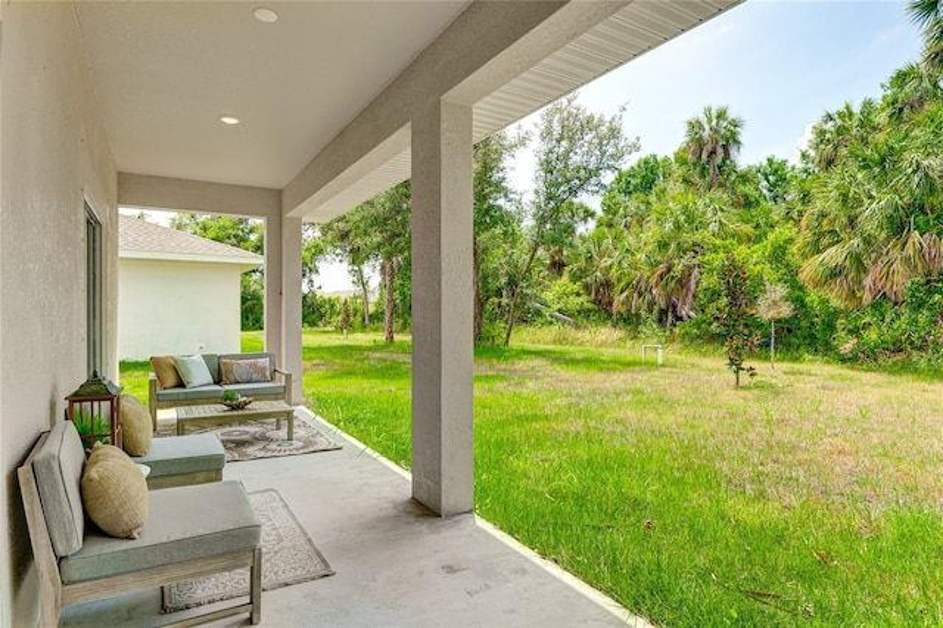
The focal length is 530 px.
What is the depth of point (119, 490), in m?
1.923
